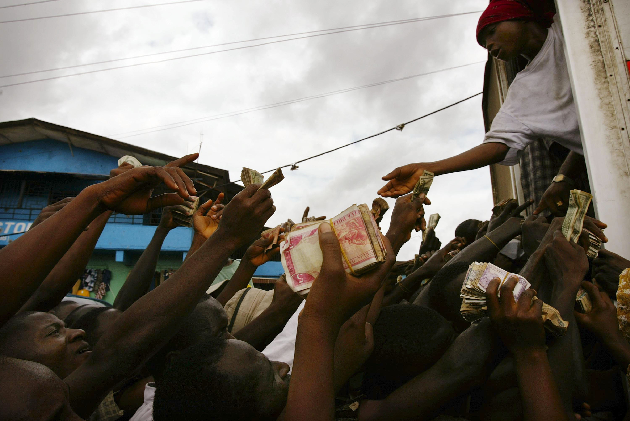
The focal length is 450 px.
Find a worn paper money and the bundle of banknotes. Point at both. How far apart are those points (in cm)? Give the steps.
Worn paper money: pixel (349, 239), depth: about 55.8 cm
Bundle of banknotes: pixel (481, 304), depth: about 65.6 cm
Difference across the image: about 22.5 cm
Depth difference = 65.6 - 55.8 = 9.8 cm
Total distance = sqrt(difference across the image^2 + depth difference^2) = sqrt(22.5^2 + 9.8^2) = 24.5 cm
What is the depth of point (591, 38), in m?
0.861
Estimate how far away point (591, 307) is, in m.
0.733
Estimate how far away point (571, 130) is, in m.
0.937
